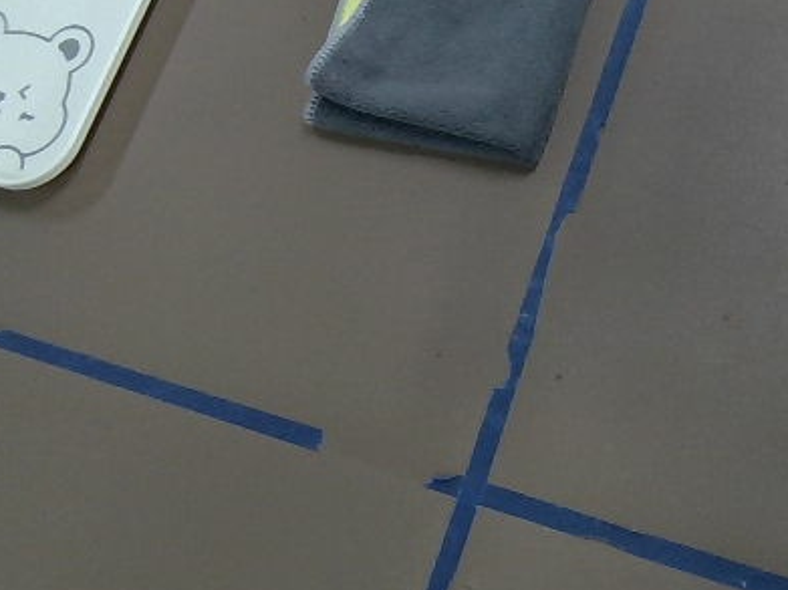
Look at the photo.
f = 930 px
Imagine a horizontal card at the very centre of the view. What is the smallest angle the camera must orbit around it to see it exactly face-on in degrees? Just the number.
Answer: 25
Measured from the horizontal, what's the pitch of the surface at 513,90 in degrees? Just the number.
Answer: 5
